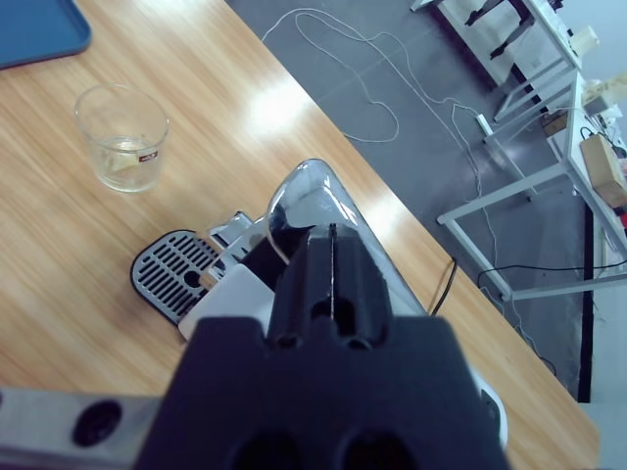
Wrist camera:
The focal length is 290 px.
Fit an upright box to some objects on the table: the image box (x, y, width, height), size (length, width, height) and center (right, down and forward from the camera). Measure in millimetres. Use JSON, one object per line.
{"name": "clear glass cup", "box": [73, 84, 96, 108], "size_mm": [85, 69, 83], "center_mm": [-188, -94, 300]}

